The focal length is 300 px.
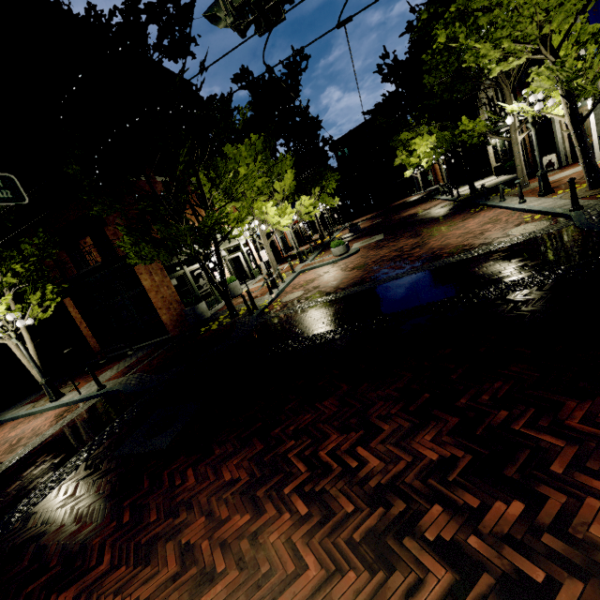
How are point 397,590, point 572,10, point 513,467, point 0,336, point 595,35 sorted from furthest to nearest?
point 0,336, point 595,35, point 572,10, point 513,467, point 397,590

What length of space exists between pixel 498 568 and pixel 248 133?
23.1 meters

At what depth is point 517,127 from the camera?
1339 centimetres

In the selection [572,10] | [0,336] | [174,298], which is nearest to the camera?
[572,10]

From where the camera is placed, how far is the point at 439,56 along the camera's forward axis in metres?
9.30

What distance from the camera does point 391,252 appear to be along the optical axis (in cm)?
1296

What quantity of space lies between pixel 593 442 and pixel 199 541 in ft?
12.5

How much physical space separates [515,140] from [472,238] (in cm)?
744

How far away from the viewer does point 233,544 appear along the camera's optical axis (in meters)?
2.95

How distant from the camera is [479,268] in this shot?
7203 millimetres

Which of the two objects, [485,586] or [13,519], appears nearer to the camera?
[485,586]

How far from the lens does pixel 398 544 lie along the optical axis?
2.39 m

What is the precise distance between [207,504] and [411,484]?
237 cm

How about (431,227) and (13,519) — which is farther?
(431,227)

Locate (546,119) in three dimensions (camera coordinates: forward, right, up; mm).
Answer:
(16719, 13715, 10057)

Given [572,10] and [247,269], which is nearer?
[572,10]

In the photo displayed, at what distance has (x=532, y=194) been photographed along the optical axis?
480 inches

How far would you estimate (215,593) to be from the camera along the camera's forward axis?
2.58m

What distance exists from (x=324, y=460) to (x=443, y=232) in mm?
11898

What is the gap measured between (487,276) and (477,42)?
747 cm

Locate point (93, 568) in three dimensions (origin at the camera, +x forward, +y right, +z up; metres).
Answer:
(3.35, -2.31, -3.00)

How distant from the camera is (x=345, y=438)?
3697mm

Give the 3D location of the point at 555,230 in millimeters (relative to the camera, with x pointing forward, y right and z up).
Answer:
(7633, 6500, 1777)
